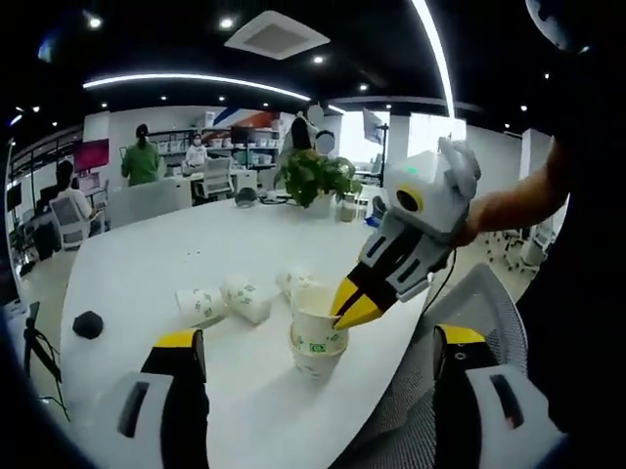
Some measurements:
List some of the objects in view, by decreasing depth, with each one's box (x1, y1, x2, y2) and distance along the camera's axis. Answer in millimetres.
1. computer monitor: [231, 126, 251, 145]; 3540 mm
2. white office chair: [194, 157, 233, 199]; 2710 mm
3. computer monitor: [363, 108, 384, 145]; 2017 mm
4. black round object: [235, 188, 257, 208]; 1036 mm
5. green potted plant: [275, 149, 362, 216]; 804 mm
6. black round object: [396, 191, 420, 212]; 156 mm

